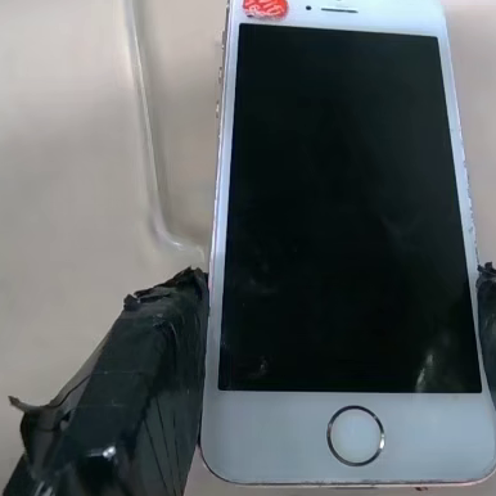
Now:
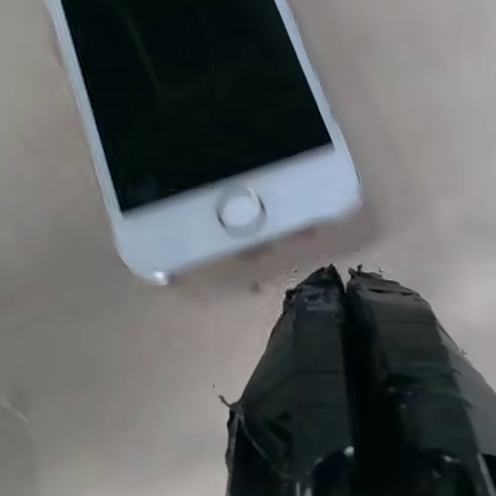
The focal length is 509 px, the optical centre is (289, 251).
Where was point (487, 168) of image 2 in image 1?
out of view
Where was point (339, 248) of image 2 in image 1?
hidden
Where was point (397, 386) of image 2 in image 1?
on the gripper
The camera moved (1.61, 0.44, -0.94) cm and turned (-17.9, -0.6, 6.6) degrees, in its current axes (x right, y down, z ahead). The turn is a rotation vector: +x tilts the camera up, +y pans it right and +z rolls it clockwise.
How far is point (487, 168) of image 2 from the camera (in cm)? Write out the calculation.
In image 1: out of view, so can't triangulate
Estimated depth ≈ 14.6 cm
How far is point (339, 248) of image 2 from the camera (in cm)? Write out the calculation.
In image 1: hidden, so can't triangulate
Estimated depth ≈ 13.7 cm
